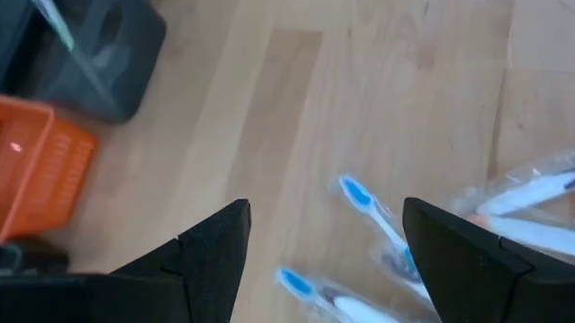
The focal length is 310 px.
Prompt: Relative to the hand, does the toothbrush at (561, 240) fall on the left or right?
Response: Right.

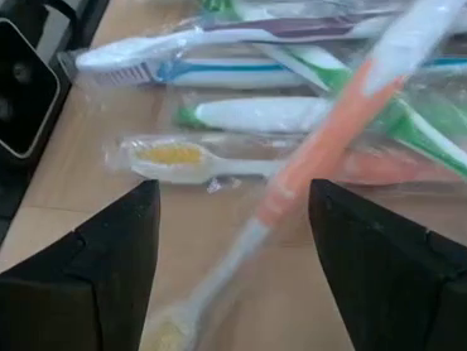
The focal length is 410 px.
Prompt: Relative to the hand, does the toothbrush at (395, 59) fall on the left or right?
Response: Right.

